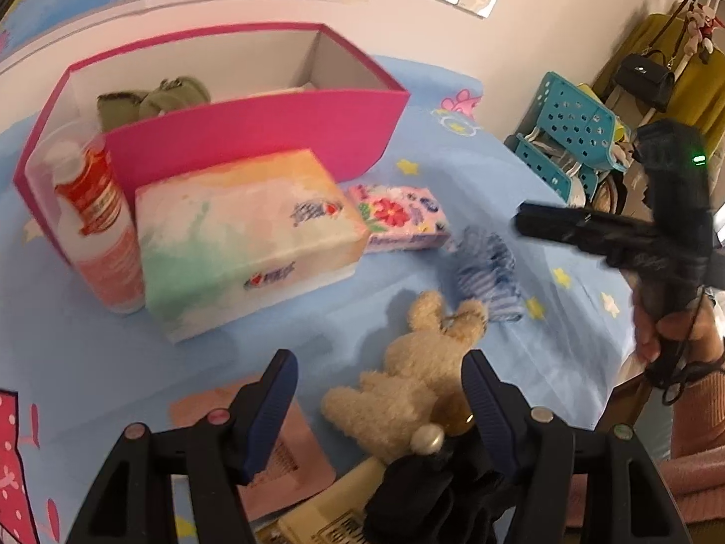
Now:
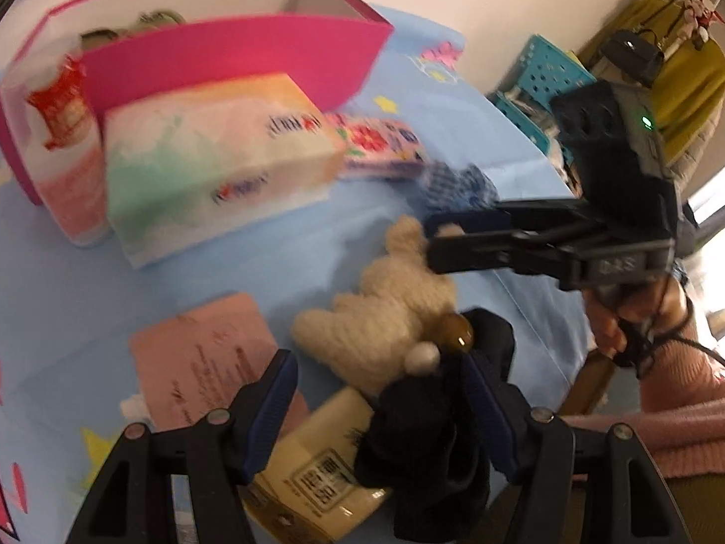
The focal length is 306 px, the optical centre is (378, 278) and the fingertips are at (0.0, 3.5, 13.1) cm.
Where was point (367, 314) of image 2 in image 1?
[389, 397]
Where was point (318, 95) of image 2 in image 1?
[340, 168]
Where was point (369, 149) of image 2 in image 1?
[391, 225]
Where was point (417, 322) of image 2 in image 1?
[434, 400]
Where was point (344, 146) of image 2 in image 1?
[366, 228]
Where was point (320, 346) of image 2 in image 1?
[347, 423]
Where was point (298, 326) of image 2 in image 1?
[326, 403]
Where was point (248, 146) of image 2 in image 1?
[273, 236]
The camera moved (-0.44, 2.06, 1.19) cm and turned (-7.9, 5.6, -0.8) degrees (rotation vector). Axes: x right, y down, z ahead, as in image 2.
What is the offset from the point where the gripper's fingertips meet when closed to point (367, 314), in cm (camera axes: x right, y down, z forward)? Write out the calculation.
Match in image 1: (389, 397)
Lens distortion: too large to triangulate
Estimated depth ~ 13.3 cm
Right of the camera = (x - centre x) * depth / focal length = (367 - 378) * 13.3 / 306 = -0.5 cm
Down from the camera = (y - centre y) * depth / focal length = (314 - 278) * 13.3 / 306 = 1.6 cm
From the fingertips = (right, down, depth) - fingertips = (-0.5, 1.6, 13.3) - (0.0, 3.5, 13.1) = (-0.5, -1.9, 0.2) cm
Is that point where the fingertips would close? maybe
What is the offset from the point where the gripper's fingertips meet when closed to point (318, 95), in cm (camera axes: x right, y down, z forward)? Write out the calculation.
Match in image 1: (340, 168)
Lens distortion: too large to triangulate
Estimated depth ~ 21.4 cm
Right of the camera ~ -4.9 cm
Down from the camera ~ -14.9 cm
From the fingertips = (right, down, depth) - fingertips = (-4.9, -14.9, 21.4) - (0.0, 3.5, 13.1) = (-4.9, -18.4, 8.3) cm
Is that point where the fingertips would close? no
